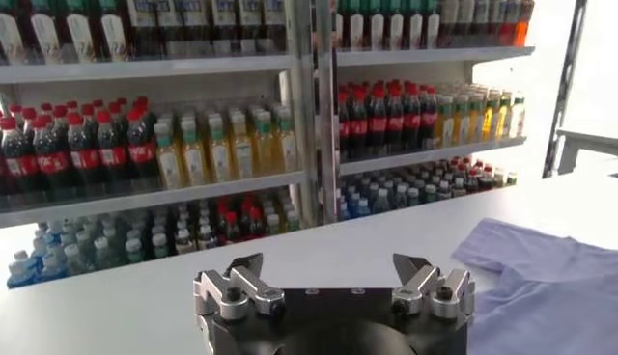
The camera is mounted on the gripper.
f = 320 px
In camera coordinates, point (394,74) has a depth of 145 cm.
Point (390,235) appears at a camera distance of 51 cm.
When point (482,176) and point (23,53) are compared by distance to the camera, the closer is point (23,53).
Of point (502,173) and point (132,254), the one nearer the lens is point (132,254).
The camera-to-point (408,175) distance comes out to 138 cm.
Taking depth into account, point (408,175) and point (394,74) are 47 cm apart.
